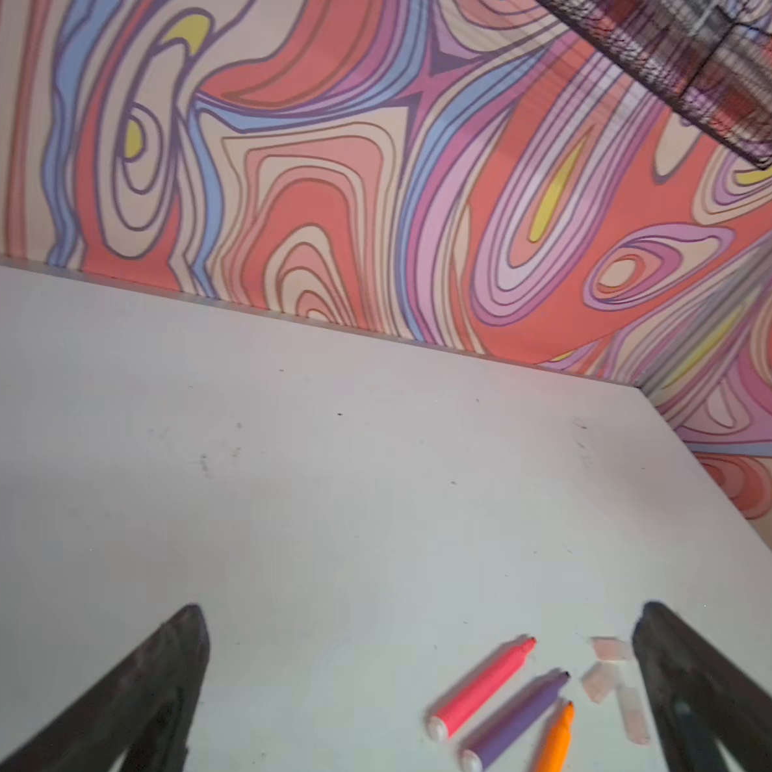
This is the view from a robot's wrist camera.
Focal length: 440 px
Robot, how far forward along the gripper's axis is the pink pen seen at x=457, y=710 from your fingertips? Reply in plain English. -> Looks like 11 centimetres.
Robot, how far forward along the gripper's axis is the purple pen seen at x=488, y=745 from your fingertips? Reply in plain English. -> Looks like 10 centimetres.
Robot, how far forward along the gripper's axis is the orange pen seen at x=553, y=756 from your fingertips? Reply in plain English. -> Looks like 10 centimetres.
